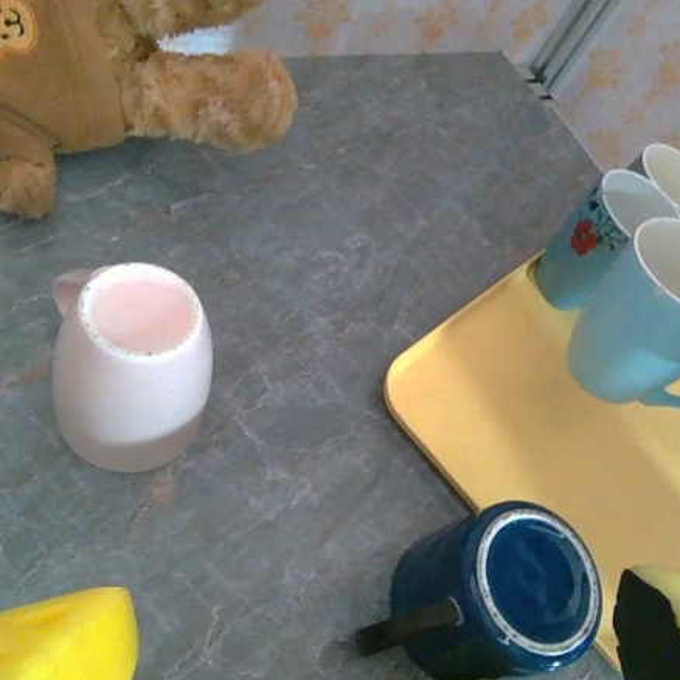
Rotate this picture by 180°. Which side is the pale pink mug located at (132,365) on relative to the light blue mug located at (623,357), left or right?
right
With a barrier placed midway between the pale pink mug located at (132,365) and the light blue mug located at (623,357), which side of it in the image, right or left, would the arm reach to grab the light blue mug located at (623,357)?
right
